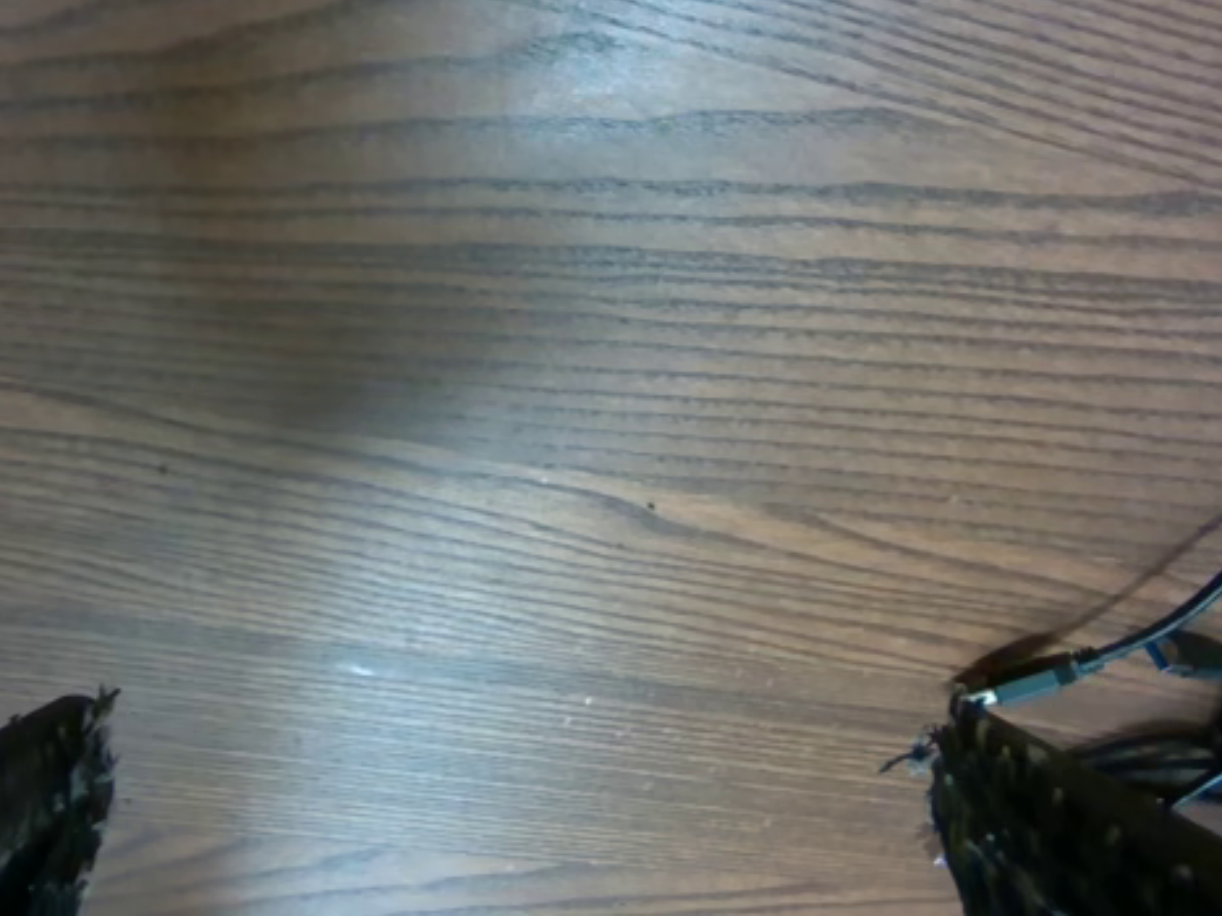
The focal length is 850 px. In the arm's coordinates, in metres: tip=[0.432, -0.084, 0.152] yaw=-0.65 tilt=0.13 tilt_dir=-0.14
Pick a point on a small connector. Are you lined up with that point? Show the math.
Small connector: at (1042, 676)
Going straight down, the gripper lands at: (463, 353)
Offset right in the picture ≈ 0.208 m
Offset up in the picture ≈ -0.125 m
Picture right, in the arm's axes = (cos(yaw), sin(yaw)) = (cos(-0.65), sin(-0.65)) = (0.796, -0.605)
Picture up, in the arm's axes = (-sin(yaw), cos(yaw)) = (0.605, 0.796)
Move = offset right × picture right + offset up × picture up = 0.208 × (0.796, -0.605) + (-0.125) × (0.605, 0.796) = (0.090, -0.225) m
Goal = tip + move = (0.432, -0.084) + (0.090, -0.225) = (0.522, -0.309) m
Length of the move = √(0.090² + (-0.225)²) = 0.242 m
Lined up (within 0.02 m)? 0.242 ≥ 0.02, so no
